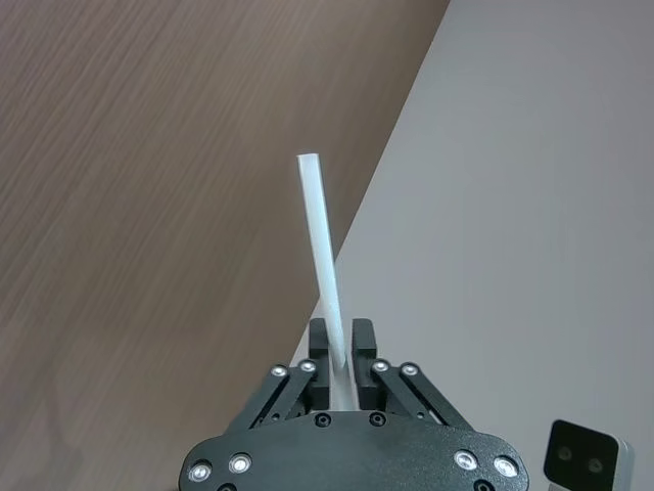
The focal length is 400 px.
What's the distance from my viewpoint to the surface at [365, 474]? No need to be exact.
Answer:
10 cm
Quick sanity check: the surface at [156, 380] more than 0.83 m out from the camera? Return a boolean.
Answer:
false
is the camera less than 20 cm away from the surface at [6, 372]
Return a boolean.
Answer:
false
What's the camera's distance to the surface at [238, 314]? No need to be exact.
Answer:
50 cm
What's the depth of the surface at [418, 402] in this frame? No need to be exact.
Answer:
14 cm
